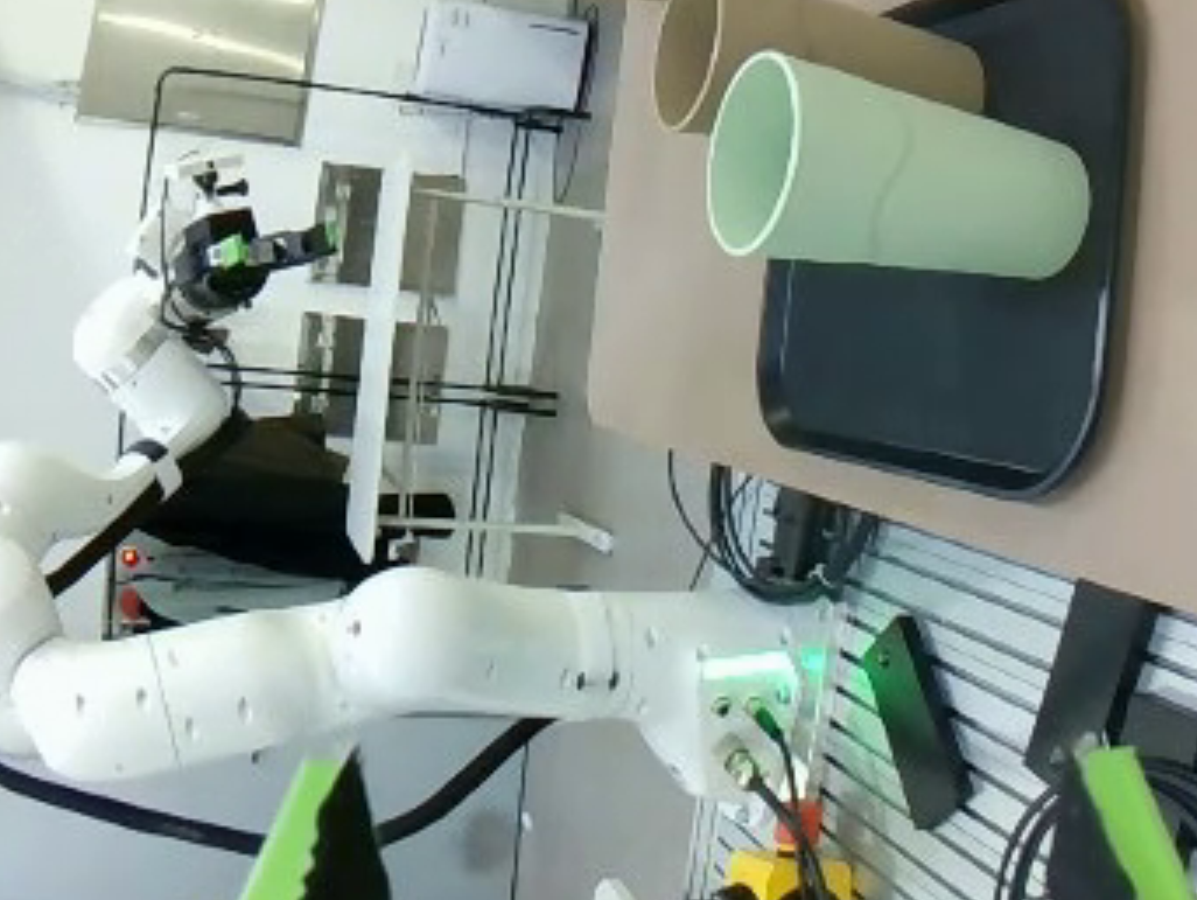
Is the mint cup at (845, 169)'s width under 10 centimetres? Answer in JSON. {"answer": true}
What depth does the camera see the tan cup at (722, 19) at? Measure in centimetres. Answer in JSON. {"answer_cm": 55.6}
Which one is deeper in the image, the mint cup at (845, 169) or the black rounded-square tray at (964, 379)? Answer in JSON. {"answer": "black rounded-square tray"}
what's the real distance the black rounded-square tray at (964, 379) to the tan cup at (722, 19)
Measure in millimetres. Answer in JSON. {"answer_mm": 220}
